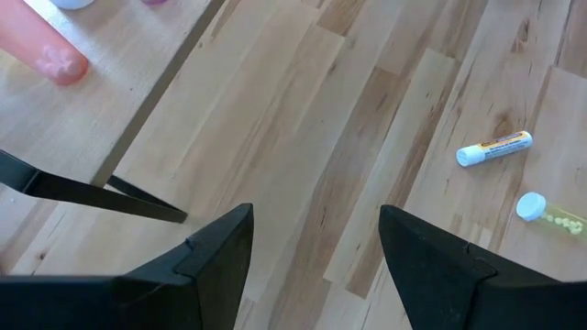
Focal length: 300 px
1. quick one: does the yellow label move right or left to get to the pink medicine bottle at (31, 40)?
[1] right
[2] left
[2]
2. hey, quick one: if someone slid the yellow label over to the pink medicine bottle, would it be getting closer to the camera or farther from it?
[1] closer
[2] farther
[1]
3. Considering only vertical motion in the image, which direction moves the gripper away from the pink medicine bottle?
[1] up
[2] down
[2]
